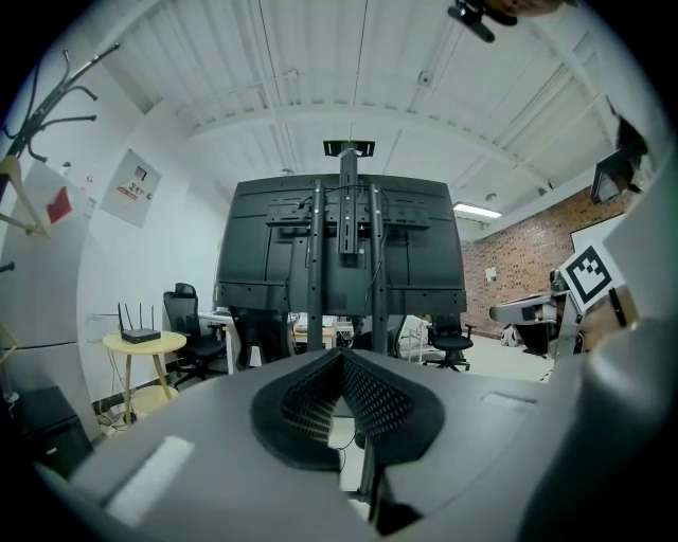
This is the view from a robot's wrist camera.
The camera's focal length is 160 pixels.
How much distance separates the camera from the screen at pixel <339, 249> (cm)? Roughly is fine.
56

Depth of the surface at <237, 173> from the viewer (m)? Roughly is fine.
2.06

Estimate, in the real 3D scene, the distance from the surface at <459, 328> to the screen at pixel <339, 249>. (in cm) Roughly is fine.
243

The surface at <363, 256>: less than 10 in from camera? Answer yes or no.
No.

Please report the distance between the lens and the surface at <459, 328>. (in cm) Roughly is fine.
194

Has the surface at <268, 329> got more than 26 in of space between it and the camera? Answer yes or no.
Yes.

